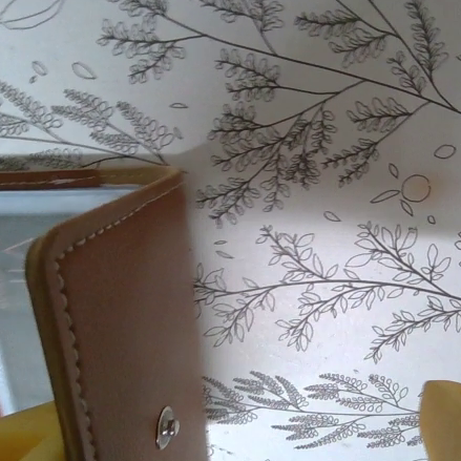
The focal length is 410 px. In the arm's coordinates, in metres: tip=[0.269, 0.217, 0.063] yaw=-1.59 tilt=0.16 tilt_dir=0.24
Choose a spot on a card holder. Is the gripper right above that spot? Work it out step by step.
Card holder: at (99, 337)
Where the gripper would land: (280, 305)
Offset right in the picture ≈ -0.032 m
Offset up in the picture ≈ 0.022 m, ignoring height (the point only appears below the landing spot because of the viewpoint)
Picture right, in the arm's axes = (cos(yaw), sin(yaw)) = (cos(-1.59), sin(-1.59)) = (-0.019, -1.000)
Picture up, in the arm's axes = (-sin(yaw), cos(yaw)) = (1.000, -0.019)
Move = offset right × picture right + offset up × picture up = -0.032 × (-0.019, -1.000) + 0.022 × (1.000, -0.019) = (0.023, 0.032) m
Target = tip + move = (0.269, 0.217) + (0.023, 0.032) = (0.292, 0.249) m
Length of the move = √(0.023² + 0.032²) = 0.039 m
Lined up (within 0.02 m)? 0.039 ≥ 0.02, so no
